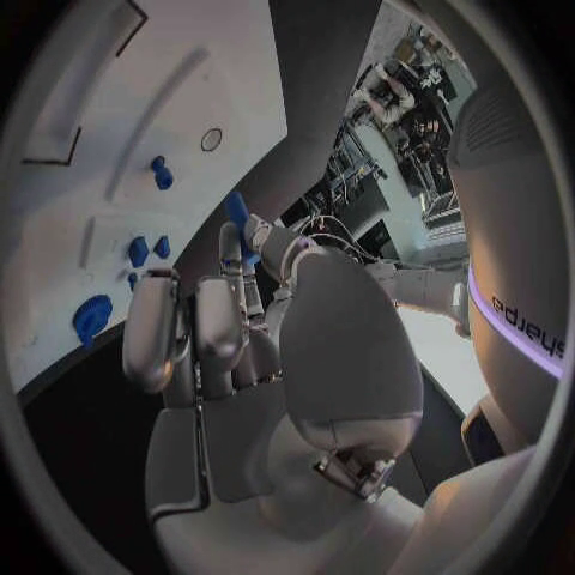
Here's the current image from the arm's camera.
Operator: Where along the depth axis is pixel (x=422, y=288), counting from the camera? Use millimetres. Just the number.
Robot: 324
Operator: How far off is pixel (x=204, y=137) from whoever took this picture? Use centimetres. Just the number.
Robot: 10.9
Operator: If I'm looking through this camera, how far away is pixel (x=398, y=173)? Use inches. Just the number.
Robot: 96.6
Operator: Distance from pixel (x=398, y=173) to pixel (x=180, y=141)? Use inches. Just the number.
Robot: 148.9
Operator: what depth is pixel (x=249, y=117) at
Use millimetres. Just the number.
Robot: 130
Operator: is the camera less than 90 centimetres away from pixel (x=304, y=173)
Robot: yes
